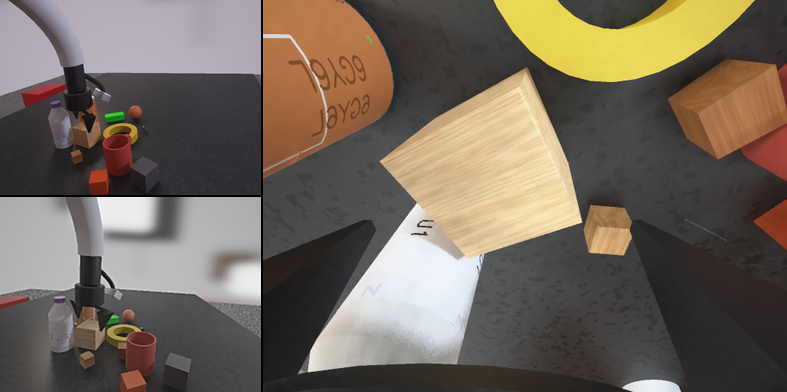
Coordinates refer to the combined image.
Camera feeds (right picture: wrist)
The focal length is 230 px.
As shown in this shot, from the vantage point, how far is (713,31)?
0.304 ft

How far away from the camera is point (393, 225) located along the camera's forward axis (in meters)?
0.20

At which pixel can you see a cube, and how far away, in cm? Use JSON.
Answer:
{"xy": [731, 106], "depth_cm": 10.3}

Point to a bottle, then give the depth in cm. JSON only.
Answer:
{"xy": [404, 303], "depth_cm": 9.8}

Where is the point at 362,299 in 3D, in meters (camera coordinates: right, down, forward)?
(-0.070, 0.045, 0.099)

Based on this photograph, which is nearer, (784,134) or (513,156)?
(513,156)

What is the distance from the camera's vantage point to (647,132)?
141 millimetres

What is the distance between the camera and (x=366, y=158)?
16.0 centimetres

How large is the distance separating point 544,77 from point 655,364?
1.313 feet

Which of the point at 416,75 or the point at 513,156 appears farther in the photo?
the point at 416,75

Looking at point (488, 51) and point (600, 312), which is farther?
point (600, 312)

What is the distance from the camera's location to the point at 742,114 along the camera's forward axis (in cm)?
10.4

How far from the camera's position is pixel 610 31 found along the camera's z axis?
9.4cm

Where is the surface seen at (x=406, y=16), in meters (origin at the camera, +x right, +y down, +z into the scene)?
(-0.059, -0.089, 0.114)

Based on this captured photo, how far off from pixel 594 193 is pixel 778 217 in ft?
0.42

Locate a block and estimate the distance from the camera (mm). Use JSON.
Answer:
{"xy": [490, 169], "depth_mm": 90}

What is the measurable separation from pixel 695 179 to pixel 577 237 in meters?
0.09

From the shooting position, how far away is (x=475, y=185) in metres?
0.10

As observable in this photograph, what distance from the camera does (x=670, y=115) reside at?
0.441 ft

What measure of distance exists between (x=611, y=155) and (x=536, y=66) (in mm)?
71
